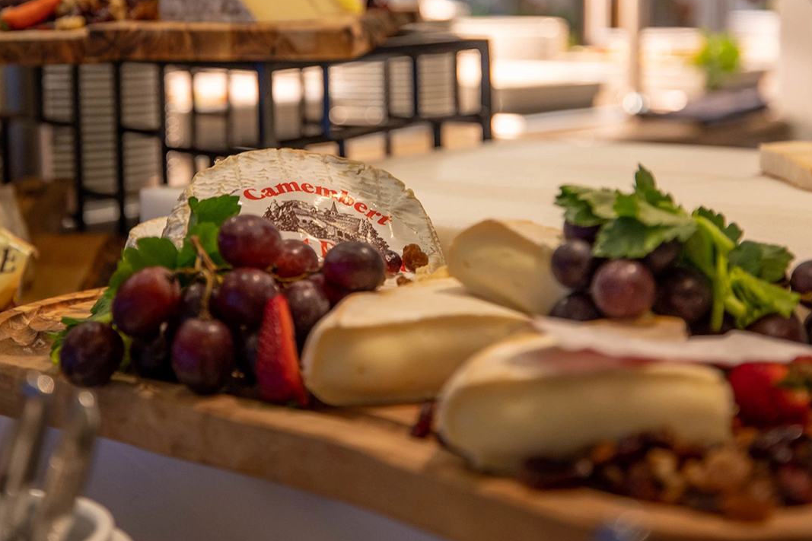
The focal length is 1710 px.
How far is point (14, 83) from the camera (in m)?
1.51
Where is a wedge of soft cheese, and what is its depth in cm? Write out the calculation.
Position in the image: (573, 404)
Opposite edges: (438, 407), (730, 398)
Apparent span = √((730 - 438)² + (407 - 398)²) = 292 px
Physical span ≈ 10.4 cm
Distance = focal length · physical span / apparent span = 1710 · 10.4 / 292 = 60.9 cm
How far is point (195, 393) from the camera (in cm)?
69.7
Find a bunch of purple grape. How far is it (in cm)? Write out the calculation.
Position in the image: (218, 307)
Opposite edges: (63, 366), (396, 255)
Apparent span = √((396 - 63)² + (366 - 255)²) = 351 px
Physical span ≈ 14.4 cm
Distance = focal length · physical span / apparent span = 1710 · 14.4 / 351 = 70.2 cm
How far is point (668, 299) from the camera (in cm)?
68.7
